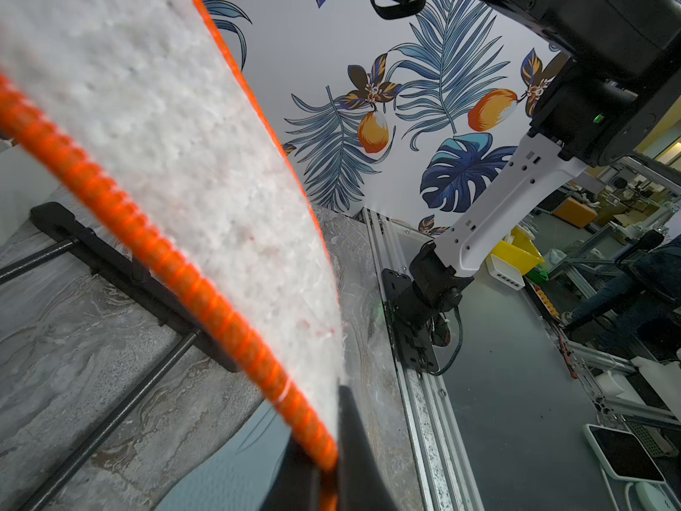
Operator: What's the depth of point (576, 80) in this frame in inches? Just the number.
Robot: 12.0
Operator: What's the depth of point (662, 30) in this frame in inches? Just the number.
Robot: 9.0
Operator: What's the depth of point (550, 110) in this frame in inches? Just the number.
Robot: 13.0
Operator: What's the depth of point (162, 227) in this frame in inches? Just the number.
Robot: 2.0
Operator: What's the depth of point (630, 420) in this frame in inches? Just the number.
Robot: 26.2
Operator: What's the depth of point (514, 445) in this frame in inches? Just the number.
Robot: 18.9
